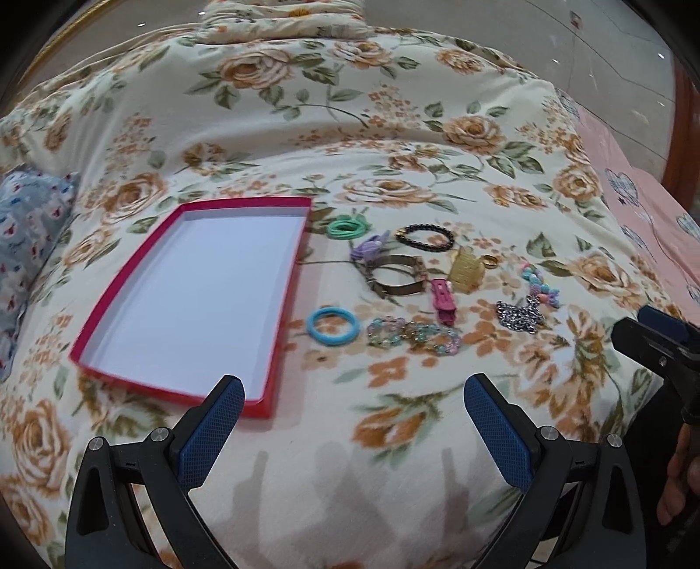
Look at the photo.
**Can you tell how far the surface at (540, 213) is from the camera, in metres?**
approximately 0.396 metres

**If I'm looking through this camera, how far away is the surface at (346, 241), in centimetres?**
approximately 31.8 centimetres

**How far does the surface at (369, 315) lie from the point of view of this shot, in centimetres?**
approximately 22.6 centimetres

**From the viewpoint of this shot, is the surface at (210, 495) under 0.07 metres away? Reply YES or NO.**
NO

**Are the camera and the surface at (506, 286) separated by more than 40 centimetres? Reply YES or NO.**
NO

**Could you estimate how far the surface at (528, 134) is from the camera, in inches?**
approximately 21.1 inches

